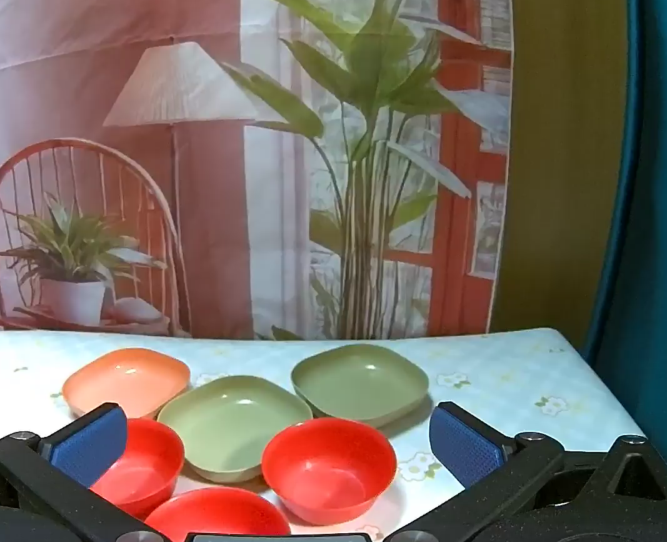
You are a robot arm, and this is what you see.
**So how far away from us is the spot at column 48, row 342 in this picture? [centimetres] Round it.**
The depth is 65 centimetres.

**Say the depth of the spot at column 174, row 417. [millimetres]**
The camera is 472 millimetres from the spot at column 174, row 417.

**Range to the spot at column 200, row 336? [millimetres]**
Estimated at 781 millimetres.

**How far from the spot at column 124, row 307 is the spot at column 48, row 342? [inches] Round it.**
Approximately 6 inches.

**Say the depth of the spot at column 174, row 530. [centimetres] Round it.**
I'd estimate 31 centimetres.

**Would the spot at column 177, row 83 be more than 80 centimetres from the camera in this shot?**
No

